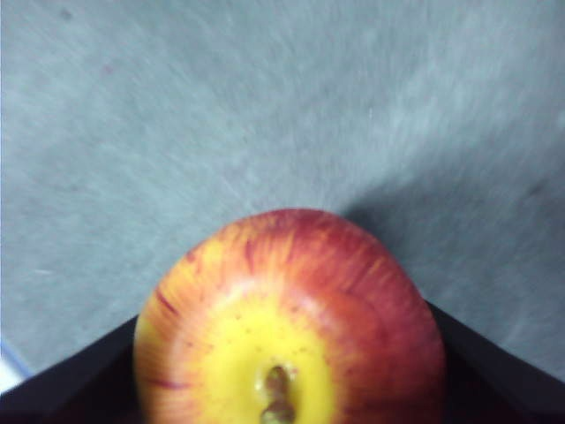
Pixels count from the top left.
The distance between the camera and the spot at pixel (448,194) comes out to 20.9 centimeters.
The spot at pixel (305,407) appears at a camera distance of 7.6 centimeters.
From the lens, the spot at pixel (78,83) is about 22.6 centimeters away.
